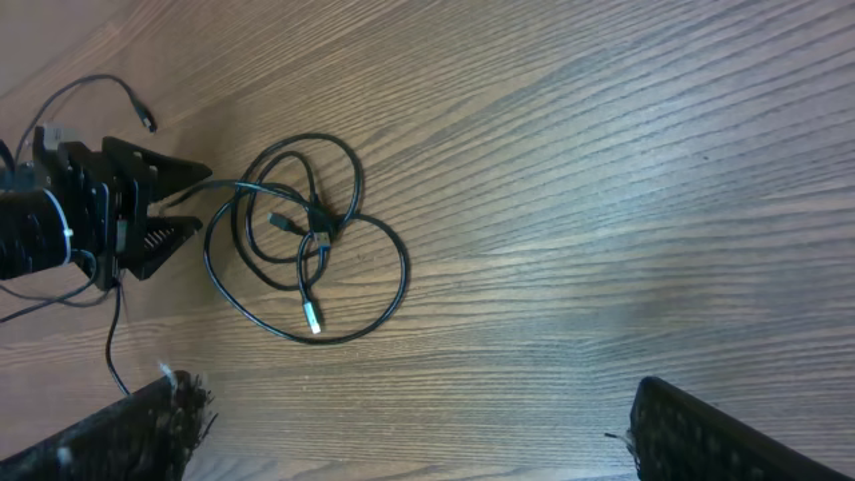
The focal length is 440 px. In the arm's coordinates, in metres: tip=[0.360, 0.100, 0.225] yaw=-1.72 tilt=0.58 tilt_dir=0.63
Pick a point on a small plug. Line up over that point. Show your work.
Small plug: pixel (307, 305)
Spot straight below the gripper: (562, 279)
Offset right in the picture ≈ -0.225 m
Offset up in the picture ≈ -0.038 m
Picture right, in the arm's axes = (cos(yaw), sin(yaw)) = (cos(-1.72), sin(-1.72)) = (-0.149, -0.989)
Picture up, in the arm's axes = (-sin(yaw), cos(yaw)) = (0.989, -0.149)
Move = offset right * picture right + offset up * picture up = -0.225 * (-0.149, -0.989) + (-0.038) * (0.989, -0.149) = (-0.004, 0.228) m
Target = tip + move = (0.360, 0.100) + (-0.004, 0.228) = (0.356, 0.328) m
Distance to move = sqrt((-0.004)^2 + 0.228^2) = 0.228 m
Lined up before moving (within 0.02 m)? 0.228 >= 0.02, so no
